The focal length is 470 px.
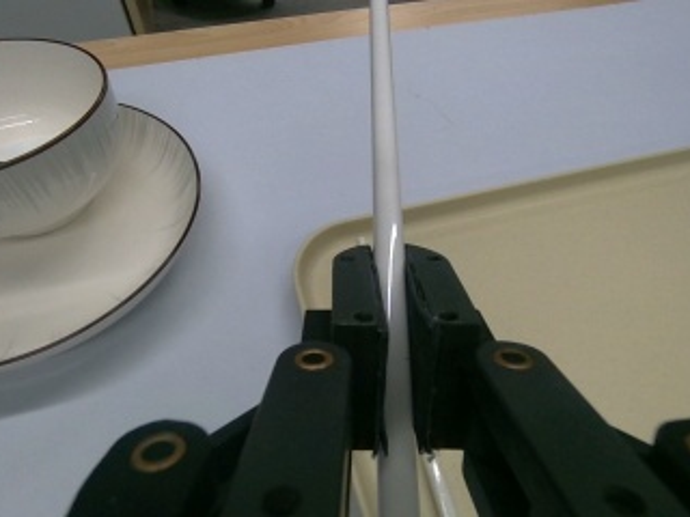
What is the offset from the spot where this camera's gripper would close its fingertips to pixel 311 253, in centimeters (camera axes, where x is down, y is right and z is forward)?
(-1.0, -2.5, 12.7)

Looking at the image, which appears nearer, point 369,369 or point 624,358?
point 369,369

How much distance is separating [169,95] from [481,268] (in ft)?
0.83

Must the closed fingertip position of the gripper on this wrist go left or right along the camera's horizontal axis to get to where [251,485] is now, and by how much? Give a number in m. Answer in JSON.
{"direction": "left", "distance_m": 0.018}

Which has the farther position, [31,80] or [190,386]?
[31,80]

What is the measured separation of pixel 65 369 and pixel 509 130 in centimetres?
30.0

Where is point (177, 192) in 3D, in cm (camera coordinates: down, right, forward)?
(-3.6, -9.2, 25.7)

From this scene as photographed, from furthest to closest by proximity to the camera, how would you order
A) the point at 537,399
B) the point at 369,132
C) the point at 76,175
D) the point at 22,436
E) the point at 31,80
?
the point at 369,132, the point at 31,80, the point at 76,175, the point at 22,436, the point at 537,399

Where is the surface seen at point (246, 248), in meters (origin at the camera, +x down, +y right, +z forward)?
(-0.005, -0.053, 0.253)

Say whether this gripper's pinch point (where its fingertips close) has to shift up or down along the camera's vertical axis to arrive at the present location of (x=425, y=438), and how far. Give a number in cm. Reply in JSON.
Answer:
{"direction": "down", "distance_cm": 2.3}

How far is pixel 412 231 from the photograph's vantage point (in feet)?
0.85

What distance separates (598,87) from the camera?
36.1cm

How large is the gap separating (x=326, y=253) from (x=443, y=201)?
0.07m

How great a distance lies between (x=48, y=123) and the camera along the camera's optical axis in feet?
0.85

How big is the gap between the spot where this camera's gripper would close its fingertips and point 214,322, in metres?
0.13

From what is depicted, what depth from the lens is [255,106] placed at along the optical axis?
0.33 meters

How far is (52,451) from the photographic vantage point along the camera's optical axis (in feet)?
0.61

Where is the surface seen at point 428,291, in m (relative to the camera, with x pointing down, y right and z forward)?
(0.006, 0.015, 0.086)

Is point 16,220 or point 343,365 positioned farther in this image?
point 16,220

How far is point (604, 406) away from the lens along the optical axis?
0.20 metres

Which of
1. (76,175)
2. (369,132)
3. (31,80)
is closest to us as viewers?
(76,175)

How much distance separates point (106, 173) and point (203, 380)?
113mm

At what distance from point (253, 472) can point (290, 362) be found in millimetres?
21

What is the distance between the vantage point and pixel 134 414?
19.5cm

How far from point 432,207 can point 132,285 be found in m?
0.16

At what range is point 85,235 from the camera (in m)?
0.25

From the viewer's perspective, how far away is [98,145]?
0.22m
